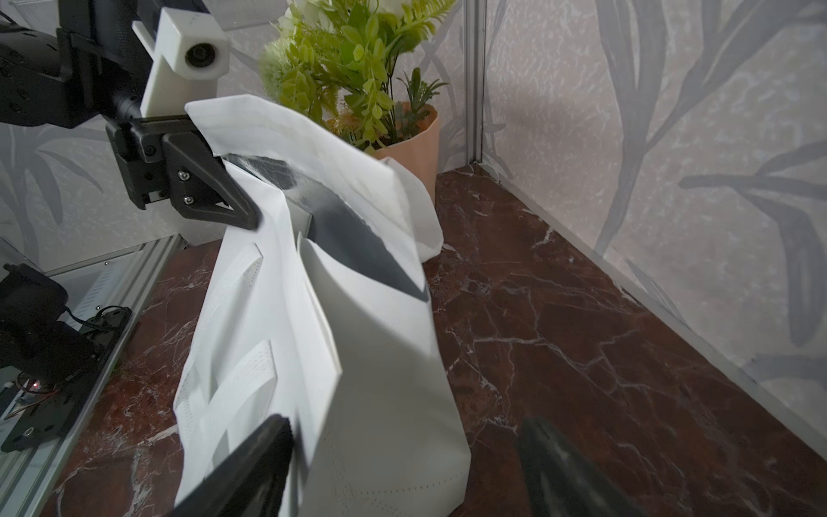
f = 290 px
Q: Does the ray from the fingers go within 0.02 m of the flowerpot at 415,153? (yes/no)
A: No.
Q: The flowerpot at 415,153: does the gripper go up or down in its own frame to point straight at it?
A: Up.
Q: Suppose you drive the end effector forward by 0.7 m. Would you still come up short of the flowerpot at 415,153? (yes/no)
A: No.
